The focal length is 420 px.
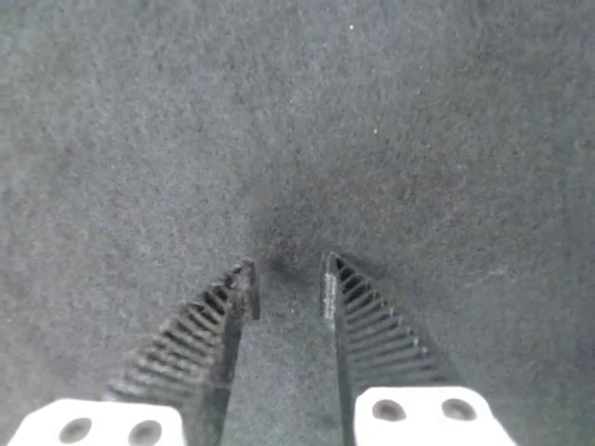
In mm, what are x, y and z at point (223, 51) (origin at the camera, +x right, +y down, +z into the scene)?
(-19, -46, 118)

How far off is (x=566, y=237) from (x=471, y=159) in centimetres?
3.7

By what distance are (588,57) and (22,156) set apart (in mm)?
163

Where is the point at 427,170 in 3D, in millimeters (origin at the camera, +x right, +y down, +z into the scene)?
(39, -13, 121)

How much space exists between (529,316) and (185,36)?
13.0 centimetres

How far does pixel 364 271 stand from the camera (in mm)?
127

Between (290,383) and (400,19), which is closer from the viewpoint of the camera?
(400,19)

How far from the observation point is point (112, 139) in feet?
0.41

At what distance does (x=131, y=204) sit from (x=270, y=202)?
42mm

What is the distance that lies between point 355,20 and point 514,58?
0.04 m

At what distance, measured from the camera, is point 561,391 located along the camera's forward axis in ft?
0.43

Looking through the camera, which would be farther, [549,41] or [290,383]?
[290,383]

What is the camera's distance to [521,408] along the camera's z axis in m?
0.13

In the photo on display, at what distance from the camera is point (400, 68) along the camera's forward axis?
11.7 cm

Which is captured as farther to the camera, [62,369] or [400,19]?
[62,369]

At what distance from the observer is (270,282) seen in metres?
0.13

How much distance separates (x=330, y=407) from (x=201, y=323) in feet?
0.21

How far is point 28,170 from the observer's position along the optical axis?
0.415ft

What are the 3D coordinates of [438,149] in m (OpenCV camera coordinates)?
(0.042, -0.019, 0.120)

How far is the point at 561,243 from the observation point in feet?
0.41

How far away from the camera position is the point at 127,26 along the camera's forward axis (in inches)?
4.64
